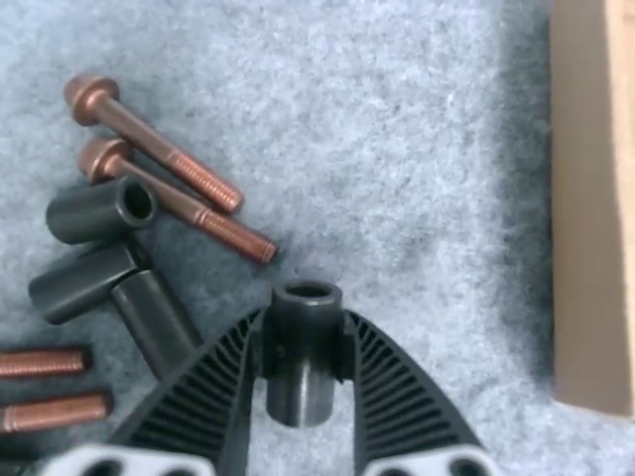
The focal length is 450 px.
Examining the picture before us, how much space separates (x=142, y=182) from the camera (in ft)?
0.475

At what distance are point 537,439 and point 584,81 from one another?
0.113 m

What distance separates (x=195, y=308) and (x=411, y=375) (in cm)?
8.2

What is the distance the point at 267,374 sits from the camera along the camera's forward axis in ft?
0.388

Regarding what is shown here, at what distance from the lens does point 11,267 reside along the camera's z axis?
0.154 m

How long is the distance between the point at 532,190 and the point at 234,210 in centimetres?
10.6

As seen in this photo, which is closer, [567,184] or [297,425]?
[297,425]

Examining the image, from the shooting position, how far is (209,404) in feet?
0.290

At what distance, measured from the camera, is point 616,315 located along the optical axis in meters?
0.113

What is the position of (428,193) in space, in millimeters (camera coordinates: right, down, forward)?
(35, -16, 159)

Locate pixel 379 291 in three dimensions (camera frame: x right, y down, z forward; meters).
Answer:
(0.017, 0.018, 0.151)

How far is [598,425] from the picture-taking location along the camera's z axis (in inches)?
5.55

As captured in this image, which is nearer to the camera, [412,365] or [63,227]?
[412,365]

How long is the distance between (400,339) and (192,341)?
2.60 inches

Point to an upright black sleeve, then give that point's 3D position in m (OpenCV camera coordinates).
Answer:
(304, 348), at (-0.007, 0.028, 0.114)

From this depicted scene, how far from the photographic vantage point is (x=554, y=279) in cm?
14.9

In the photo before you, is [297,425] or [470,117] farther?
[470,117]

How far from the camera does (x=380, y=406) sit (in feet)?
0.296
